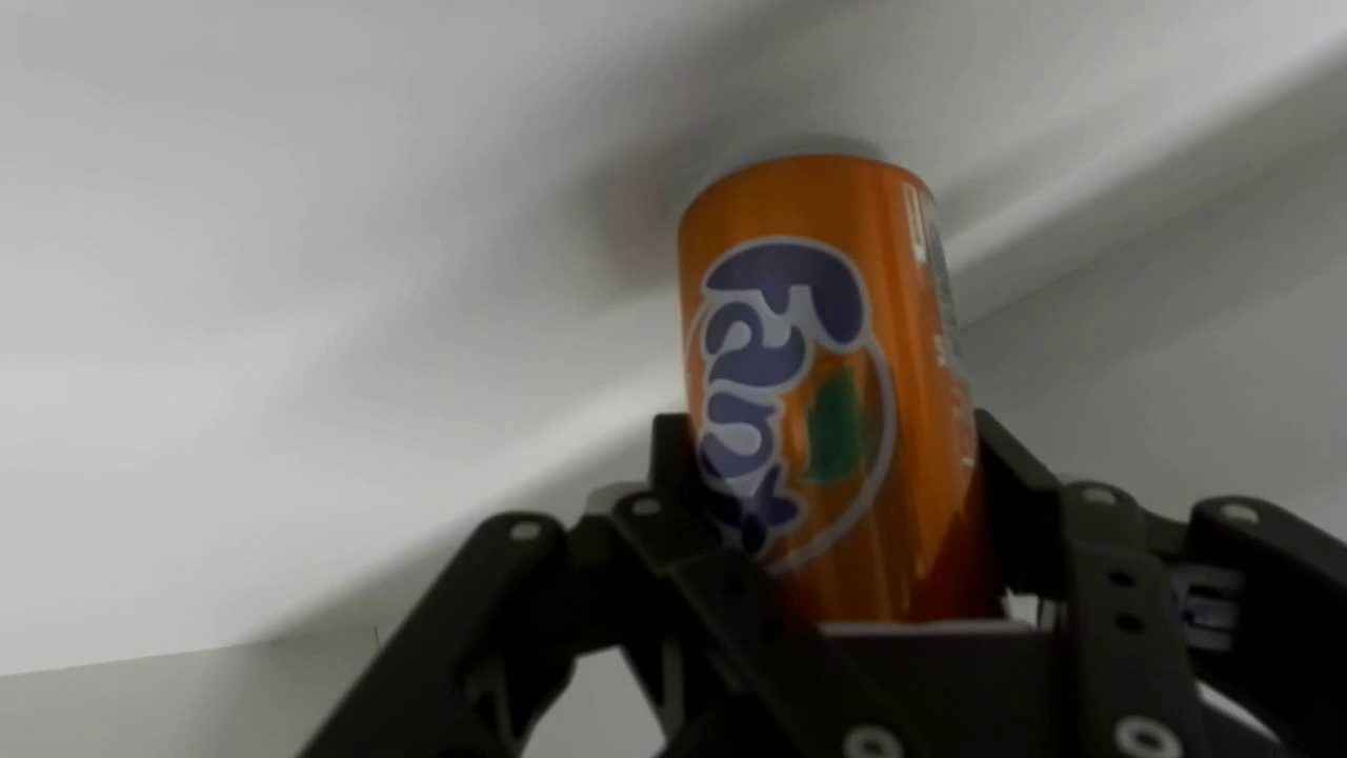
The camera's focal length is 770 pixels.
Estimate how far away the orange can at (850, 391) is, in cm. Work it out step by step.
True span ≈ 5.1 cm
Edge pixels: (691, 413), (962, 376)
Apparent span = sqrt((962 - 691)^2 + (413 - 376)^2) = 274 px
Depth = focal length * true span / apparent span = 770 * 5.1 / 274 = 14.3 cm
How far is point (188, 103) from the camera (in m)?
0.105
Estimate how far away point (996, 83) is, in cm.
17.3
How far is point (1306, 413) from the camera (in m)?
0.285
